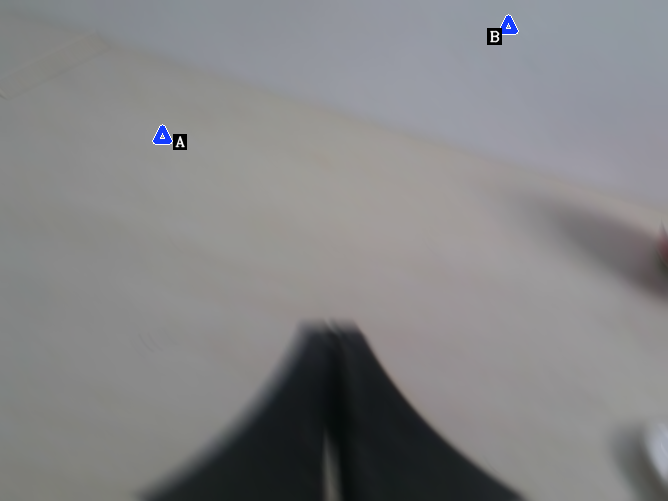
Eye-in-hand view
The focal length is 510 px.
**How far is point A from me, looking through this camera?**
20.5 in.

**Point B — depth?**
23.2 in.

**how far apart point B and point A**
15.9 in.

